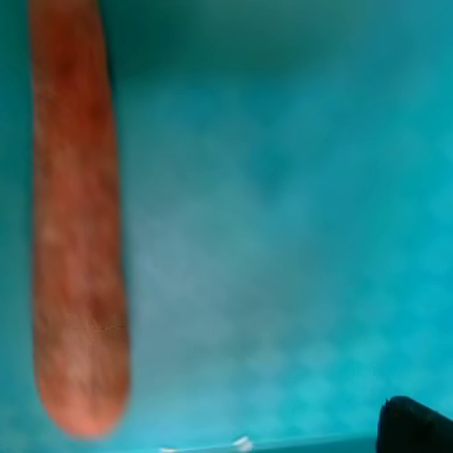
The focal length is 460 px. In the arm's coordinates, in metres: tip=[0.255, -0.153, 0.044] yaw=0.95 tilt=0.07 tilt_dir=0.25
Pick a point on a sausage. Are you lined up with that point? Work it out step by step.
Sausage: at (80, 315)
Where the gripper would land: (153, 287)
Offset right in the picture ≈ -0.019 m
Offset up in the picture ≈ 0.007 m (measured parallel to the ground, though from here the point appears below the landing spot)
Picture right, in the arm's axes = (cos(yaw), sin(yaw)) = (cos(0.95), sin(0.95)) = (0.582, 0.813)
Picture up, in the arm's axes = (-sin(yaw), cos(yaw)) = (-0.813, 0.582)
Move = offset right × picture right + offset up × picture up = -0.019 × (0.582, 0.813) + 0.007 × (-0.813, 0.582) = (-0.017, -0.011) m
New position = tip + move = (0.255, -0.153) + (-0.017, -0.011) = (0.238, -0.164) m
Distance to move = √((-0.017)² + (-0.011)²) = 0.02025 m
Lined up (within 0.02 m)? 0.02025 ≥ 0.02, so no
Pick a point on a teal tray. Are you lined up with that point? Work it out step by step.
Teal tray: at (362, 137)
Where the gripper would land: (153, 287)
Offset right in the picture ≈ 0.055 m
Offset up in the picture ≈ 0.045 m
Picture right, in the arm's axes = (cos(yaw), sin(yaw)) = (cos(0.95), sin(0.95)) = (0.582, 0.813)
Picture up, in the arm's axes = (-sin(yaw), cos(yaw)) = (-0.813, 0.582)
Move = offset right × picture right + offset up × picture up = 0.055 × (0.582, 0.813) + 0.045 × (-0.813, 0.582) = (-0.005, 0.071) m
New position = tip + move = (0.255, -0.153) + (-0.005, 0.071) = (0.250, -0.082) m
Distance to move = √((-0.005)² + 0.071²) = 0.071 m
Lined up (within 0.02 m)? 0.071 ≥ 0.02, so no
